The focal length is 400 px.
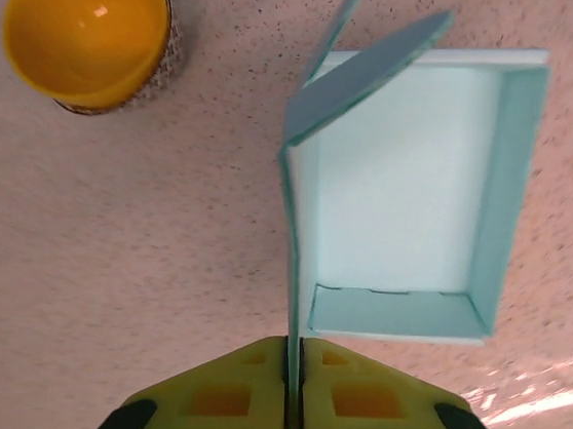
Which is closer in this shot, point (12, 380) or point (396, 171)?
point (396, 171)

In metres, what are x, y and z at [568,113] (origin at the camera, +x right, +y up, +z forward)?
(0.175, 0.063, 0.244)

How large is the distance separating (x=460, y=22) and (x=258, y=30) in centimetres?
14.6

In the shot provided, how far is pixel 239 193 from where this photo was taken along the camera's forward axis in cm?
31.1

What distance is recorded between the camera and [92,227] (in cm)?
35.5

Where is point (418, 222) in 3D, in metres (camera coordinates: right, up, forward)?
(0.078, -0.005, 0.237)

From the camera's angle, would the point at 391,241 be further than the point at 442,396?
Yes

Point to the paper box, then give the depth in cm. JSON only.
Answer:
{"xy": [403, 192], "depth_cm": 23.3}

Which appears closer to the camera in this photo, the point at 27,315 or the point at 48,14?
the point at 48,14

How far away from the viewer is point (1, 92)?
1.280 feet

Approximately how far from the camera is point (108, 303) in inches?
13.75

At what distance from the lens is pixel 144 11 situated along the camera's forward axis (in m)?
0.28

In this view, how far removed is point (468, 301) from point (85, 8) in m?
0.33

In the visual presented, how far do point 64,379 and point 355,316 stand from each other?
0.29 metres

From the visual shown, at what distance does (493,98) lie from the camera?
0.20 meters

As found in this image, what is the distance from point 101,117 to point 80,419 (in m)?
0.27

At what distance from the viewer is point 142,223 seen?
339 mm

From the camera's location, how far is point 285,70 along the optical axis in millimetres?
301
